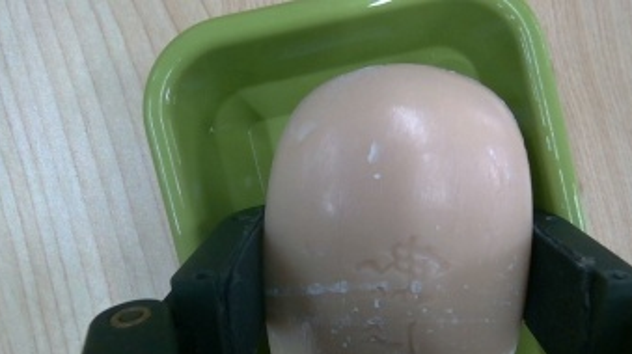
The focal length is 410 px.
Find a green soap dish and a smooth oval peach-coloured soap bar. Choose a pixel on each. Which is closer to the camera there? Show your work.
Green soap dish: pixel (245, 64), depth ≈ 10.1 cm
Smooth oval peach-coloured soap bar: pixel (398, 218), depth ≈ 7.3 cm
Comparison: 7.3 < 10.1
Answer: smooth oval peach-coloured soap bar
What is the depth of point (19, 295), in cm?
12.4
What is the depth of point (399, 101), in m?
0.074
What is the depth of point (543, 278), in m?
0.081
